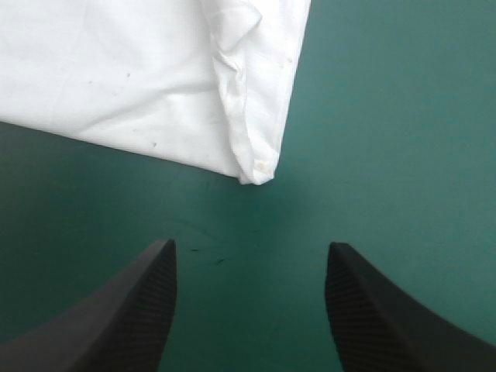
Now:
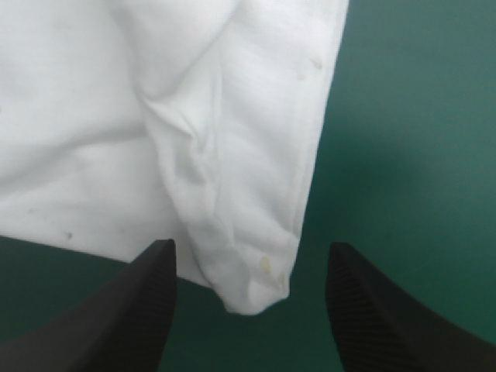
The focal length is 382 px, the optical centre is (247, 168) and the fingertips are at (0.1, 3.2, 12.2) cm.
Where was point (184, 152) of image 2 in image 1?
[232, 82]
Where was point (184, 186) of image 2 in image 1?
[230, 97]
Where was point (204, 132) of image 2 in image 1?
[242, 70]
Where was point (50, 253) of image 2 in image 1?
[138, 167]
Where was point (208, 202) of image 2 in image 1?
[240, 105]
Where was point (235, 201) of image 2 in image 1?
[247, 131]
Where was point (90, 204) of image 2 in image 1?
[170, 125]
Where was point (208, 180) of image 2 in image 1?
[242, 94]
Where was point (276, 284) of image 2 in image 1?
[266, 173]
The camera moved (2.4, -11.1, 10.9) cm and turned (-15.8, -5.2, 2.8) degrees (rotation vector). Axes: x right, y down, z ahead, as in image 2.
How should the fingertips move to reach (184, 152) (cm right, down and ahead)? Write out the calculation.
In image 1: (232, 82)
Lens distortion: small
Corrected for the turn = (232, 82) rotated by (15.8, 5.2, -2.8) degrees = (260, -39)
Parallax in y = -39 - 152 = -191 px
Pixels from centre = -39 - 168 = -207 px
Depth = (focal length * move down - pixels from centre * move ahead) / parallax = (382 * (-11.1) - (-207) * 10.9) / (-191) = (-4240.2 - (-2256.3)) / (-191) = -1983.9 / (-191) = 10.4 cm
Right of the camera = (x - centre x) * depth / focal length = (184 - 247) * 10.4 / 382 = -1.7 cm
Down from the camera = (y - centre y) * depth / focal length = (152 - 168) * 10.4 / 382 = -0.4 cm
Offset = (right, down, depth) - fingertips = (-1.7, -0.4, 10.4) - (0.1, 3.2, 12.2) = (-1.8, -3.6, -1.8) cm
Would the fingertips close on that exact spot? no
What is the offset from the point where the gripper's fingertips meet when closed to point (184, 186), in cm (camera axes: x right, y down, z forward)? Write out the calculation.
In image 1: (230, 97)
Lens distortion: small
Corrected for the turn = (230, 97) rotated by (15.8, 5.2, -2.8) degrees = (258, -21)
Parallax in y = -21 - 186 = -207 px
Pixels from centre = -21 - 168 = -189 px
Depth = (focal length * move down - pixels from centre * move ahead) / parallax = (382 * (-11.1) - (-189) * 10.9) / (-207) = (-4240.2 - (-2060.1)) / (-207) = -2180.1 / (-207) = 10.5 cm
Right of the camera = (x - centre x) * depth / focal length = (184 - 247) * 10.5 / 382 = -1.7 cm
Down from the camera = (y - centre y) * depth / focal length = (186 - 168) * 10.5 / 382 = 0.5 cm
Offset = (right, down, depth) - fingertips = (-1.7, 0.5, 10.5) - (0.1, 3.2, 12.2) = (-1.8, -2.7, -1.7) cm
Would the fingertips close on that exact spot? no
